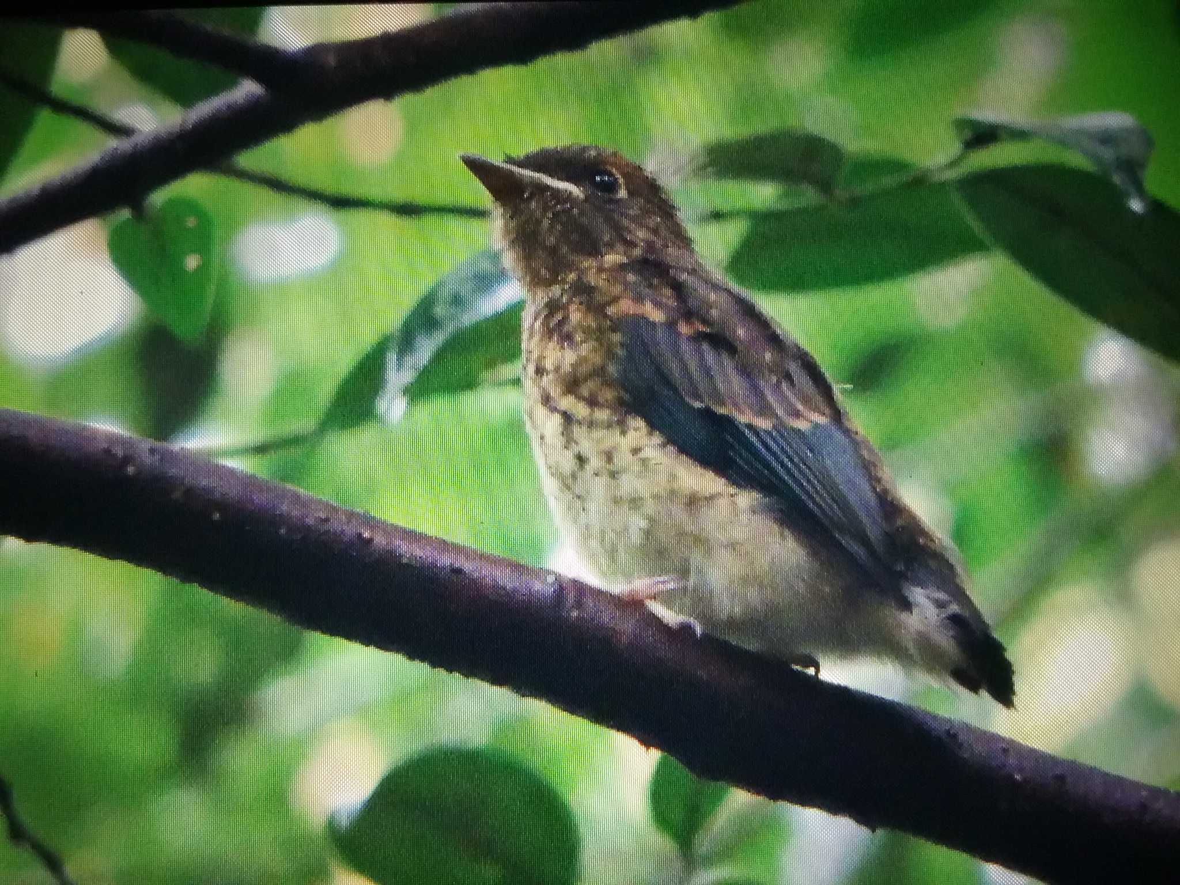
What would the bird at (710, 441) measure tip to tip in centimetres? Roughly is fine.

12 centimeters

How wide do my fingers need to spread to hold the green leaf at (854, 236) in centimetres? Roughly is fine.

2 centimeters

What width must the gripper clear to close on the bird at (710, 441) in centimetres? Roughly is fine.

5 centimeters

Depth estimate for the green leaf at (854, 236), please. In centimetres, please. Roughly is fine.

31 centimeters

